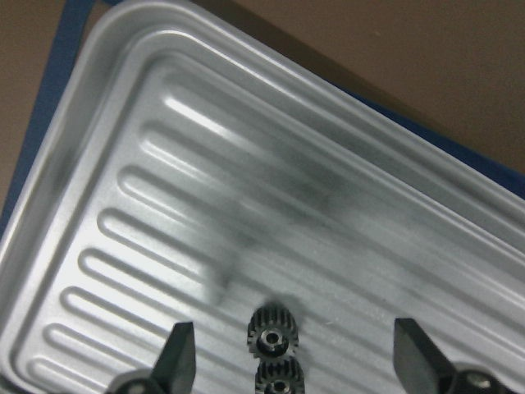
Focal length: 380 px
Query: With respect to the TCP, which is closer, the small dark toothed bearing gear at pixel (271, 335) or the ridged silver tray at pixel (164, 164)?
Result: the small dark toothed bearing gear
